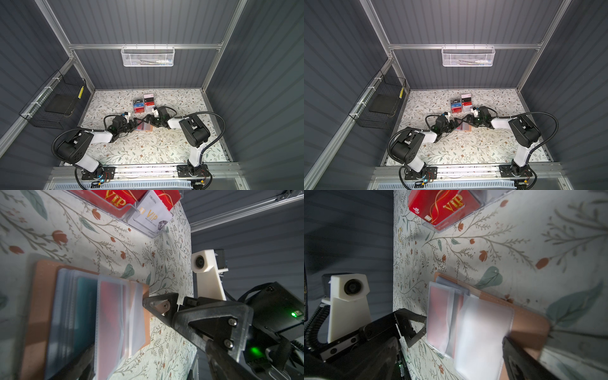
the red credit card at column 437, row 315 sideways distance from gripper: 1.7 cm left
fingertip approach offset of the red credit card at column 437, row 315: 5.5 cm
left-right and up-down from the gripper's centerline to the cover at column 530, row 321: 6.4 cm right / 2.5 cm up
